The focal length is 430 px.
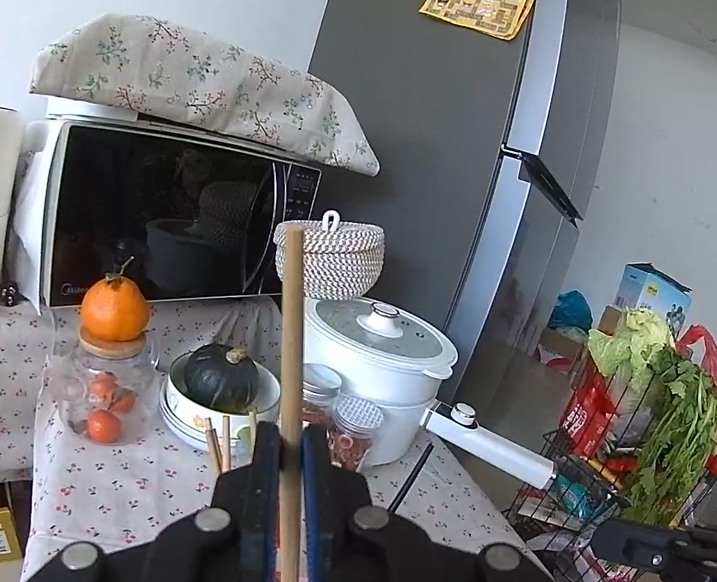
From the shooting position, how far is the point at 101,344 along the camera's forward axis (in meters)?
0.405

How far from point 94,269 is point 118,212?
82 mm

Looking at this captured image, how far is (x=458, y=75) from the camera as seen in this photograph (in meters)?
0.758

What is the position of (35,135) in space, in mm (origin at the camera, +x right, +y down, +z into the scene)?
(-454, -242, 460)

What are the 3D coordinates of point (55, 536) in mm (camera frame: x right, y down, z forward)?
(-274, 227, 273)

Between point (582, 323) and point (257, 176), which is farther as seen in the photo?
point (582, 323)

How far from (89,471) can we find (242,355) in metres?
0.238

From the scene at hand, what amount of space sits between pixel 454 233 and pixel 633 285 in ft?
2.640

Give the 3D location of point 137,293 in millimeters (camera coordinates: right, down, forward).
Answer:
(-242, -1, 427)

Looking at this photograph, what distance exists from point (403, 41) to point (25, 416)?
3.301 ft

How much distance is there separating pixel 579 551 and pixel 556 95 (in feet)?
2.554

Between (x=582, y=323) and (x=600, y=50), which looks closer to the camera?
(x=600, y=50)

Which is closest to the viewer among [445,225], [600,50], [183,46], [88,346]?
[88,346]

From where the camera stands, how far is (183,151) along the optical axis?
521 millimetres

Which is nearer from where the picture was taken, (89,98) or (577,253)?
(89,98)

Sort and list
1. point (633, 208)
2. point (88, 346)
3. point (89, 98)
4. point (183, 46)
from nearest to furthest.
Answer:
1. point (89, 98)
2. point (88, 346)
3. point (183, 46)
4. point (633, 208)

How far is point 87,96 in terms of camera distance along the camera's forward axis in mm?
350

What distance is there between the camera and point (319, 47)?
956mm

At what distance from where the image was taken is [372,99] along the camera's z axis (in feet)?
2.876

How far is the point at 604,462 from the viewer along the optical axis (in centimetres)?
53.6

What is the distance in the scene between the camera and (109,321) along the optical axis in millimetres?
399

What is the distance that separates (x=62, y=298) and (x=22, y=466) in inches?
10.88

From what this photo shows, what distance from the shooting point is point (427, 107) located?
803mm
